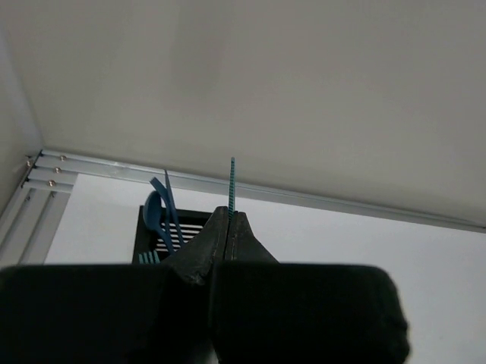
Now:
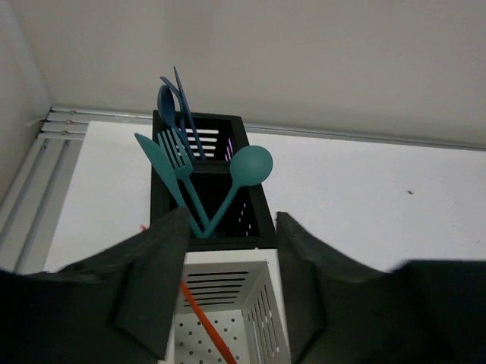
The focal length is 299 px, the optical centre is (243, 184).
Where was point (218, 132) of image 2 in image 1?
[202, 227]
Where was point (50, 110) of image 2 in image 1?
[40, 153]
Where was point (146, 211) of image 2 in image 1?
hidden
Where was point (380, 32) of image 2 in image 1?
[377, 122]
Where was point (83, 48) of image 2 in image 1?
[81, 104]
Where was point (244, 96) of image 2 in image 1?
[236, 159]
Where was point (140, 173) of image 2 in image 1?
[121, 240]
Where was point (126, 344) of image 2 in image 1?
on the gripper
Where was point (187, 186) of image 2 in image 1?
hidden
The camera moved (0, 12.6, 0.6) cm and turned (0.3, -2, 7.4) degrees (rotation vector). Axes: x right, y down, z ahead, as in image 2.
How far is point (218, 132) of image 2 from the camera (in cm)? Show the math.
Match in image 1: (202, 227)
Lens distortion: small
Corrected for the turn = (202, 227) rotated by (-0.3, 2, -7.4) degrees = (218, 233)
Shift in y = 233 - 132 = 101 px
Pixels from centre = 233 - 184 = 49 px
Depth = (focal length * move down - pixels from centre * move ahead) / shift = (299 * 12.6 - 49 * 0.6) / 101 = (3767.4 - 29.4) / 101 = 3738 / 101 = 37.0 cm
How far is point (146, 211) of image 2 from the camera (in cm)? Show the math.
Match in image 1: hidden, so can't triangulate
Depth: about 40.1 cm
